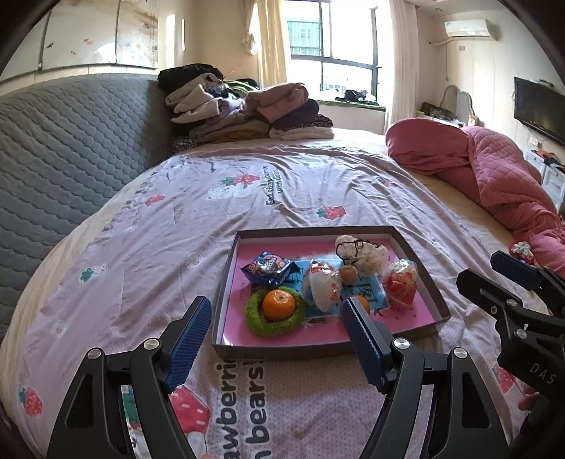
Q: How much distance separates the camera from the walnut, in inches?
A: 12
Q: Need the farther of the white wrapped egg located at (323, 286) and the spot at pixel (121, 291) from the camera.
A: spot at pixel (121, 291)
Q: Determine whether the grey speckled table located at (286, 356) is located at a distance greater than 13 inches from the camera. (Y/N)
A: not visible
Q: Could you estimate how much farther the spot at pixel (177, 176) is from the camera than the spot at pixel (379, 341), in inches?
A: 24
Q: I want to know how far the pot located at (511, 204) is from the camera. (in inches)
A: can't see any pot
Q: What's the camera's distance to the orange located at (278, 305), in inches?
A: 10
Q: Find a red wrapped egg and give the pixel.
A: (401, 284)
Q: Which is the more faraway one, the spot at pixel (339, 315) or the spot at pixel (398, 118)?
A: spot at pixel (398, 118)
